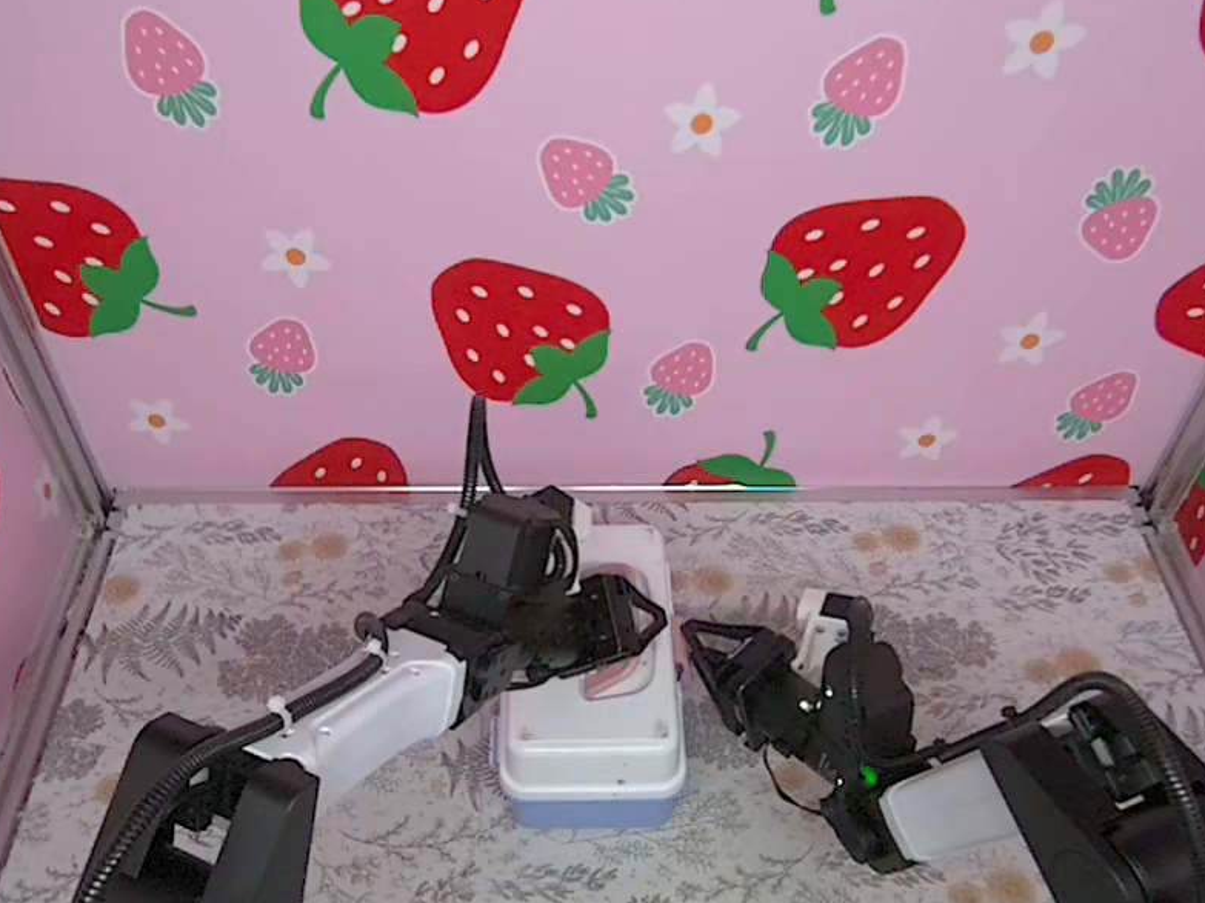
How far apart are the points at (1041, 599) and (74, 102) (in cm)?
101.3
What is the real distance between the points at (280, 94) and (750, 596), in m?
0.64
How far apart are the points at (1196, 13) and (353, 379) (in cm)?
80.6
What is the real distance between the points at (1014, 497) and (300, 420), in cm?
79.4
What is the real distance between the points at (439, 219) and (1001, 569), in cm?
67.3
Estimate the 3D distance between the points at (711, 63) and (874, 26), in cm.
13.1
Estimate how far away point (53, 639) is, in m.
1.18
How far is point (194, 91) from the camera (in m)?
0.94
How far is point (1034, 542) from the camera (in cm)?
121.0
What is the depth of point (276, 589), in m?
1.16
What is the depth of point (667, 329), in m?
1.13
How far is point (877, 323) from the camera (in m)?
1.11
